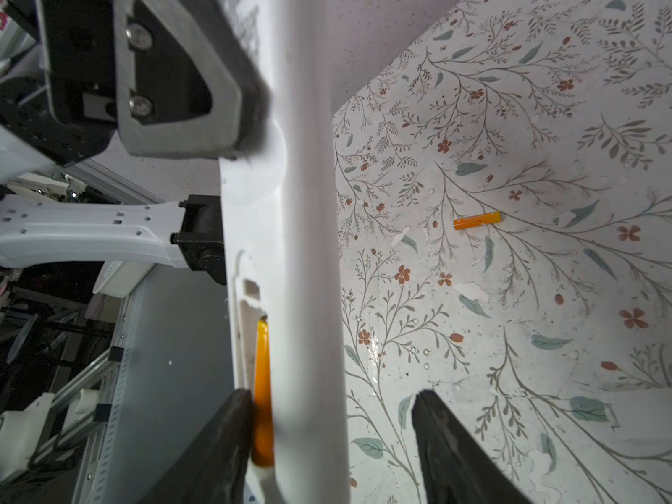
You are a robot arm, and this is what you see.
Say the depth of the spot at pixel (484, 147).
Depth: 31.8 centimeters.
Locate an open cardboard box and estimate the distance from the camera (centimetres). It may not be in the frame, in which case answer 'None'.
None
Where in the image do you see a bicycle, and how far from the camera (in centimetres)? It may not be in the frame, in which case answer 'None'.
None
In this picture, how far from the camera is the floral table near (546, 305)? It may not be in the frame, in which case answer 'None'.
It's roughly 23.2 centimeters from the lens.
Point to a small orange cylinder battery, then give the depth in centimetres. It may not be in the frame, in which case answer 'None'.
(261, 371), 8.8 centimeters
